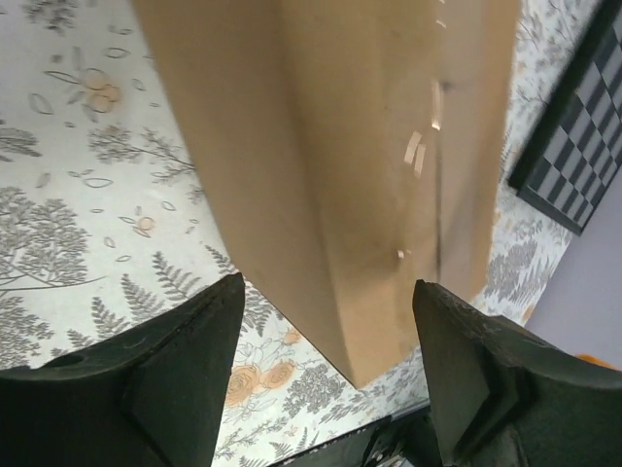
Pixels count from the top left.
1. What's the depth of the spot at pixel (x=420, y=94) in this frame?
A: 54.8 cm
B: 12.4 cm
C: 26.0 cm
B
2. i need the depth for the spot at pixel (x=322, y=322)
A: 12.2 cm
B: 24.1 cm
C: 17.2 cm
C
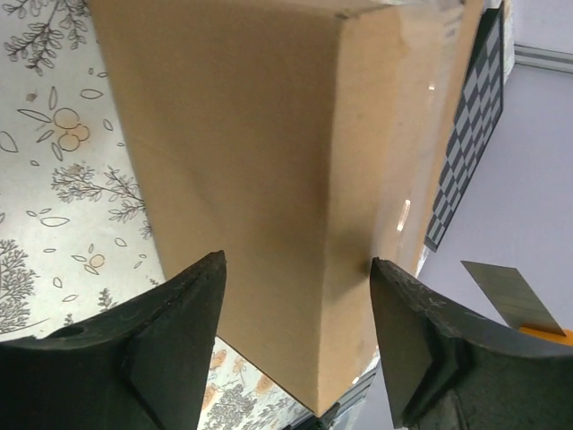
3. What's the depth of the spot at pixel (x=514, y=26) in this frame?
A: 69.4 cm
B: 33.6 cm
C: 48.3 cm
A
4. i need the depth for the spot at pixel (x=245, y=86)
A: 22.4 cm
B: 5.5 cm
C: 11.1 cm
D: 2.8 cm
C
